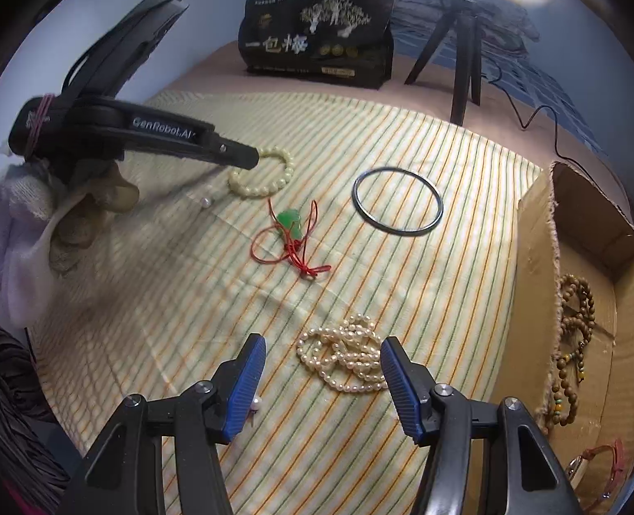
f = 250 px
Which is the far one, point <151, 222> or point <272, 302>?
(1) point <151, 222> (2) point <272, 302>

(1) point <151, 222>

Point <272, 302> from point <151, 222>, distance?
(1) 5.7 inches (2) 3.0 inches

(1) 5.7 inches

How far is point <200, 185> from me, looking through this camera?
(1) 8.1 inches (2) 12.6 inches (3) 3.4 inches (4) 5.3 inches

(1) 8.1 inches

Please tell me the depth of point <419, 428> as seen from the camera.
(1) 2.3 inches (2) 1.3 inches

(1) 2.3 inches

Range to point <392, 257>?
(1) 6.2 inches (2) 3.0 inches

(1) 6.2 inches

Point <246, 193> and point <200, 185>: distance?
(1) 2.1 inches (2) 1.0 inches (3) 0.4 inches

(1) 2.1 inches

